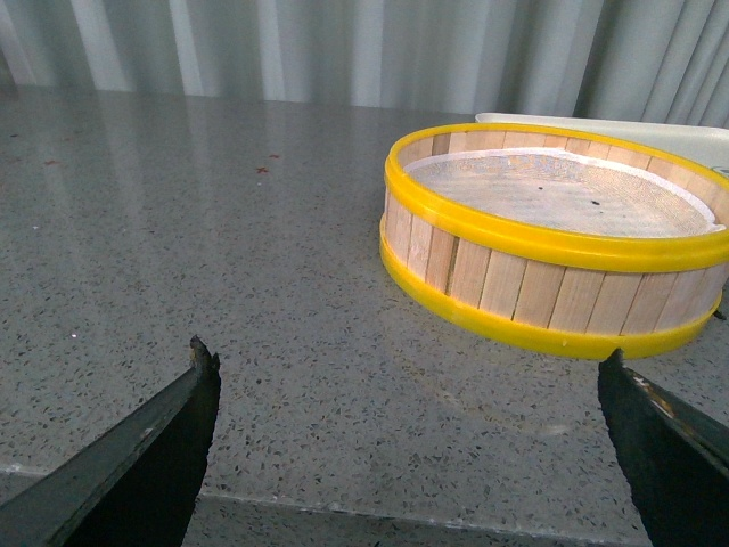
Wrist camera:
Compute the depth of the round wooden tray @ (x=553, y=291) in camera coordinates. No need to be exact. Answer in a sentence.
The depth is 22 cm.
